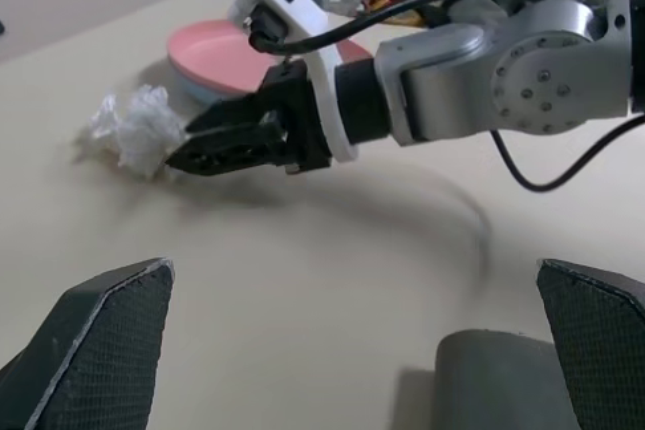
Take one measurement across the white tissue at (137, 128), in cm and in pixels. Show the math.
True span ≈ 6.2 cm
Edge pixels: (119, 165), (159, 87)
Span in the image = sqrt((159 - 119)^2 + (165 - 87)^2) = 88 px
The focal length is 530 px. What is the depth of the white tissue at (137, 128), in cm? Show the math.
Depth = focal length * true span / span in the image = 530 * 6.2 / 88 = 37.3 cm
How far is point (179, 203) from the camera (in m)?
0.326
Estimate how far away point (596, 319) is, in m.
0.083
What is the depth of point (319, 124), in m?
0.299
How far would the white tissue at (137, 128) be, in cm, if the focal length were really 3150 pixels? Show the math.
Depth = focal length * true span / span in the image = 3150 * 6.2 / 88 = 221.9 cm
